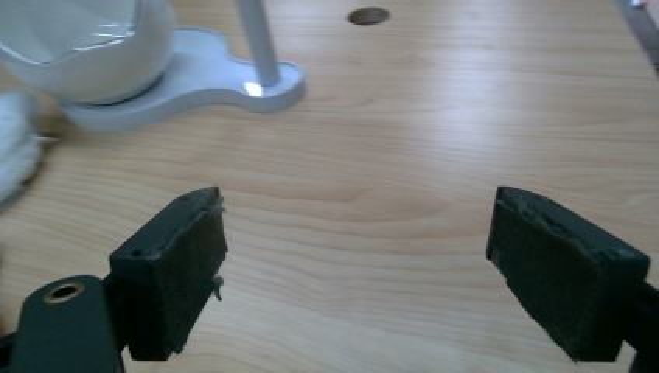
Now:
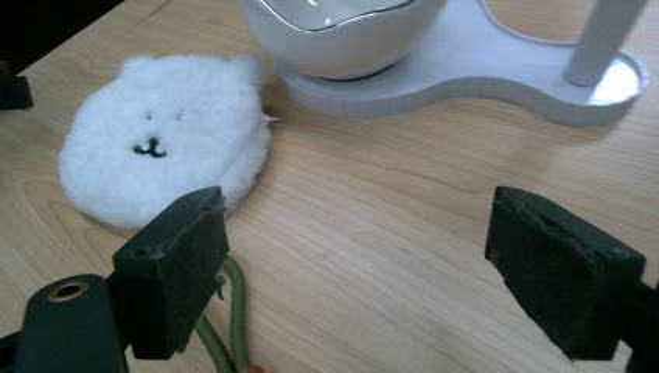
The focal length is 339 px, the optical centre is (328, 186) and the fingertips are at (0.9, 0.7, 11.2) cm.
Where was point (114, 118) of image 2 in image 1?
out of view
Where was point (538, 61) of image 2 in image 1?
[243, 74]
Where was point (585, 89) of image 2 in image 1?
[269, 88]
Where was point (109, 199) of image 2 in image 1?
out of view
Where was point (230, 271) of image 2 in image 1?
out of view
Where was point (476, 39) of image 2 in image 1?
[213, 65]
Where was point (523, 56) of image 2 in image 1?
[235, 73]
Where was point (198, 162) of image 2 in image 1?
out of view
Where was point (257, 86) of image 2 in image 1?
[25, 113]
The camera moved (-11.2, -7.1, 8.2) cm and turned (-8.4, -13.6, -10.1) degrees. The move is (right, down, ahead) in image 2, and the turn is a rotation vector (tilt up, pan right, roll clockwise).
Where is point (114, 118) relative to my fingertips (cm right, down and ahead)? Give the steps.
Match in image 1: out of view, so can't triangulate
Estimated depth: about 22.3 cm
Right of the camera: about -14.3 cm
Down from the camera: about -4.5 cm
Offset = (right, down, depth) - fingertips = (-14.3, -4.5, 22.3) - (0.9, 0.7, 11.2) = (-15.2, -5.2, 11.1) cm
Between the fingers? no
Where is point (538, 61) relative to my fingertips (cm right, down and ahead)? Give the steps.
Match in image 1: (243, 74)
Lens distortion: small
With the camera's turn undone = (243, 74) rotated by (8.4, 13.6, 10.1) degrees = (348, 12)
Shift in x = 348 - 538 = -190 px
Pixels from centre = 348 - 328 = 20 px
Depth = (focal length * move right - pixels from centre * move ahead) / shift = (339 * (-11.2) - 20 * 8.2) / (-190) = (-3796.8 - 164) / (-190) = -3960.8 / (-190) = 20.8 cm
Right of the camera = (x - centre x) * depth / focal length = (538 - 328) * 20.8 / 339 = 12.9 cm
Down from the camera = (y - centre y) * depth / focal length = (61 - 186) * 20.8 / 339 = -7.7 cm
Offset = (right, down, depth) - fingertips = (12.9, -7.7, 20.8) - (0.9, 0.7, 11.2) = (12.0, -8.4, 9.6) cm
Between the fingers? no
